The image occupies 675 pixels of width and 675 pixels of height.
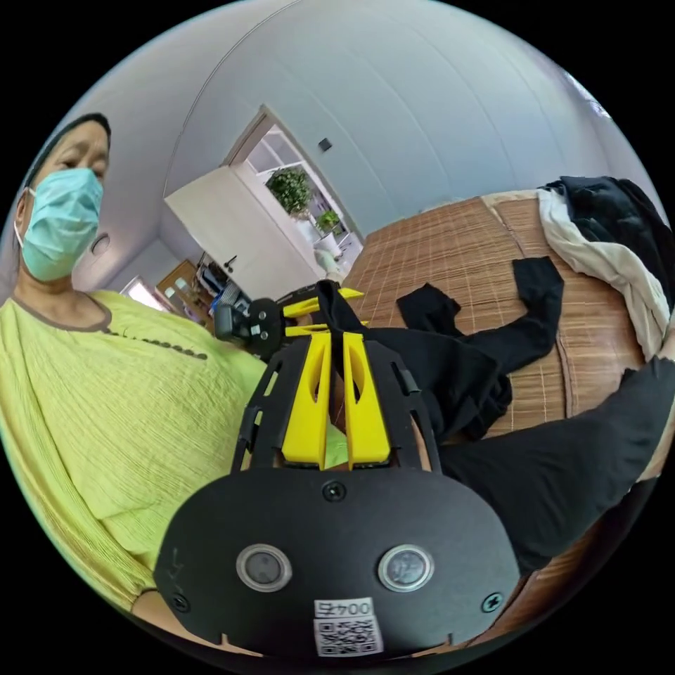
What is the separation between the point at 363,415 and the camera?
0.072 metres

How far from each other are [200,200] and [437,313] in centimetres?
287.6

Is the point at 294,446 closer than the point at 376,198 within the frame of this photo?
Yes

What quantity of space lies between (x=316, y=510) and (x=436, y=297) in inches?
27.63

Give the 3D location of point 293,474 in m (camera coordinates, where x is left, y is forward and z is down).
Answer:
(0.013, 0.049, 0.038)

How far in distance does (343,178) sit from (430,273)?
1870mm

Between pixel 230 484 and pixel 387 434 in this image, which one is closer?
pixel 230 484

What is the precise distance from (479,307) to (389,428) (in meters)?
0.600

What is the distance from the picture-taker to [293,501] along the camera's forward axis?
4.2cm

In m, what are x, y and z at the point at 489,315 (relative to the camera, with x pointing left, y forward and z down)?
(-0.421, 0.457, -0.081)

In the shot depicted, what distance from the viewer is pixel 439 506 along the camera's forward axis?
0.127 feet

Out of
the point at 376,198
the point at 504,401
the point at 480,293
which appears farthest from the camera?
the point at 376,198

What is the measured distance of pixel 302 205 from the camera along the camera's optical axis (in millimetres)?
2794

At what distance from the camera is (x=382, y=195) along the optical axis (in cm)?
173.6

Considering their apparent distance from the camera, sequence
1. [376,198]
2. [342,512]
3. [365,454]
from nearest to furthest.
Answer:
[342,512]
[365,454]
[376,198]

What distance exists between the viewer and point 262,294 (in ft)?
7.583

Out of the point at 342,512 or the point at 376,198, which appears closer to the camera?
the point at 342,512

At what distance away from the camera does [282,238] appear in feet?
8.122

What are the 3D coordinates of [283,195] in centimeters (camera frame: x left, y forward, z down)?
(88.3, 248.8, -232.1)

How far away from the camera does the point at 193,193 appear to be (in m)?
1.590

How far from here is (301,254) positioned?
2704 mm

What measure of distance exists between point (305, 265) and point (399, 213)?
1495 mm

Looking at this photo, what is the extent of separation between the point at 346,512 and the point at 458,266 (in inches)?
33.33
